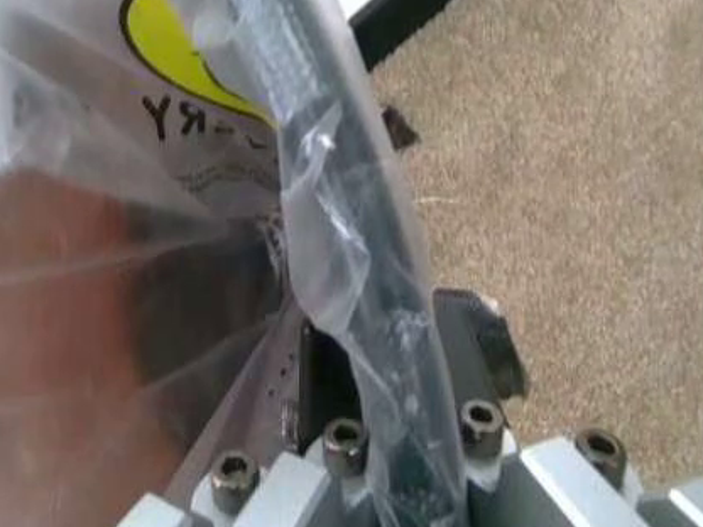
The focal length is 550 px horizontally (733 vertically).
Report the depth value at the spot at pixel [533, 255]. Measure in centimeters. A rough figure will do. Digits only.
41
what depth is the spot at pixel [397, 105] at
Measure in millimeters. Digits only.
504
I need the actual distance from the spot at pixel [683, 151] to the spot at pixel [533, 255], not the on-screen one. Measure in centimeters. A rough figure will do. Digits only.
11
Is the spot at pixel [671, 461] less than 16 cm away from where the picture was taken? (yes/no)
no
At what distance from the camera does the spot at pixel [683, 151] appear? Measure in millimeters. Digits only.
380
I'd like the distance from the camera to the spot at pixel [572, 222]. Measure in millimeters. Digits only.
406
